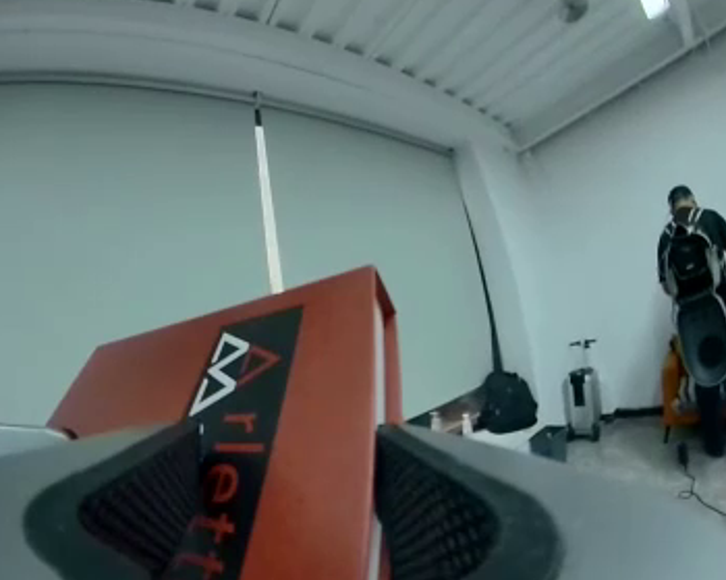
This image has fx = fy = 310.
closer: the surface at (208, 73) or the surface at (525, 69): surface at (208, 73)
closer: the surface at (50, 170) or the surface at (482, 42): surface at (50, 170)
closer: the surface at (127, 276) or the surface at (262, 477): surface at (262, 477)
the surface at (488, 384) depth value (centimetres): 217
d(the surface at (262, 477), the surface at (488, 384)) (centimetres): 236
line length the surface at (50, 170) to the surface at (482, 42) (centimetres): 265
